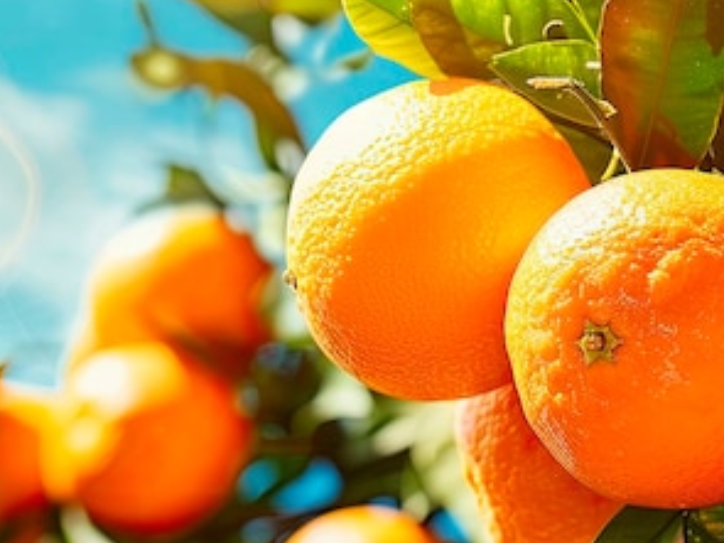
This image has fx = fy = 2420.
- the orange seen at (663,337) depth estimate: 51 cm.
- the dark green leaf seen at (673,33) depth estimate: 56 cm.
